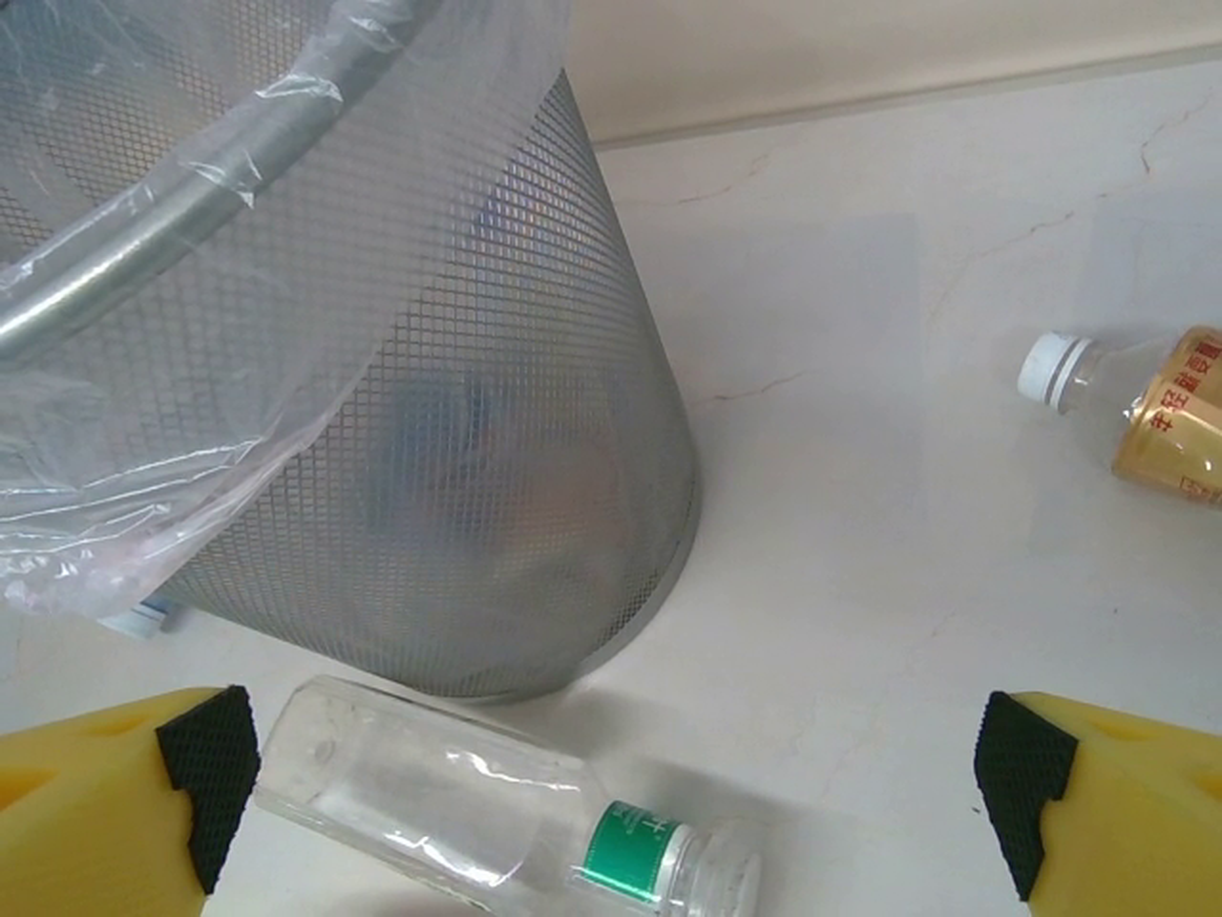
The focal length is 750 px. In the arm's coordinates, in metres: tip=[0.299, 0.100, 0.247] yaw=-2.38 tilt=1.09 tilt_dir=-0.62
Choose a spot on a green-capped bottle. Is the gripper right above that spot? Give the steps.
Green-capped bottle: at (499, 812)
Where the gripper would land: (824, 881)
Offset right in the picture: about -0.109 m
Offset up in the picture: about 0.021 m
Picture right, in the arm's axes = (cos(yaw), sin(yaw)) = (cos(-2.38), sin(-2.38)) = (-0.724, -0.690)
Picture up, in the arm's axes = (-sin(yaw), cos(yaw)) = (0.690, -0.724)
Move = offset right * picture right + offset up * picture up = -0.109 * (-0.724, -0.690) + 0.021 * (0.690, -0.724) = (0.093, 0.060) m
New position = tip + move = (0.299, 0.100) + (0.093, 0.060) = (0.392, 0.160) m
Distance to move = sqrt(0.093^2 + 0.060^2) = 0.111 m
Lined up (within 0.02 m)? 0.111 >= 0.02, so no
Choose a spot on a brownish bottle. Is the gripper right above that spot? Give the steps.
Brownish bottle: at (1171, 426)
Where the gripper would land: (824, 881)
Offset right in the picture: about 0.149 m
Offset up in the picture: about 0.134 m
Picture right, in the arm's axes = (cos(yaw), sin(yaw)) = (cos(-2.38), sin(-2.38)) = (-0.724, -0.690)
Picture up, in the arm's axes = (-sin(yaw), cos(yaw)) = (0.690, -0.724)
Move = offset right * picture right + offset up * picture up = 0.149 * (-0.724, -0.690) + 0.134 * (0.690, -0.724) = (-0.015, -0.200) m
New position = tip + move = (0.299, 0.100) + (-0.015, -0.200) = (0.284, -0.100) m
Distance to move = sqrt((-0.015)^2 + (-0.200)^2) = 0.201 m
Lined up (within 0.02 m)? 0.201 >= 0.02, so no
